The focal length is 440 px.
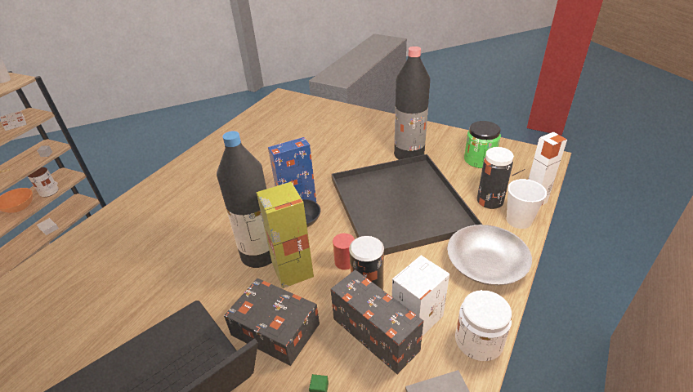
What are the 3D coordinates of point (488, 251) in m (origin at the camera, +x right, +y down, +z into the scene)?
(0.311, 0.123, 0.966)

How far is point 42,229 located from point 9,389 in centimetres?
134.0

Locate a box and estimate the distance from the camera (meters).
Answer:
(286, 233), 0.834 meters

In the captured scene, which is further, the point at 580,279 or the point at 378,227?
the point at 580,279

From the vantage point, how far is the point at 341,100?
6.900 feet

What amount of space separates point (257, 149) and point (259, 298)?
0.628 meters

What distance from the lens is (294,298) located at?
0.817 metres

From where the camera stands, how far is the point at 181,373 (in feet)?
2.514

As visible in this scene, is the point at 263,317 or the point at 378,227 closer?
the point at 263,317

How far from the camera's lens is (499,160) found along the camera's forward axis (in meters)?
0.989

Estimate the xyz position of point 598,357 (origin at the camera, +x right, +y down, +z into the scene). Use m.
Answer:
(0.871, 0.558, 1.521)

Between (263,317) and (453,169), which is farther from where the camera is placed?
(453,169)

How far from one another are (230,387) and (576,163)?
2262mm

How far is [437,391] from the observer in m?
0.725

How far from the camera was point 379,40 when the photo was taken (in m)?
2.498

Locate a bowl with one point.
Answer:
(489,255)

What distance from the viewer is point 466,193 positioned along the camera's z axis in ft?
3.707

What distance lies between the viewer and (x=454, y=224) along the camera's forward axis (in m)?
1.040

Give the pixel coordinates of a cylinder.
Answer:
[342,250]

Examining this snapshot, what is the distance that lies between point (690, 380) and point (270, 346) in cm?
78.9
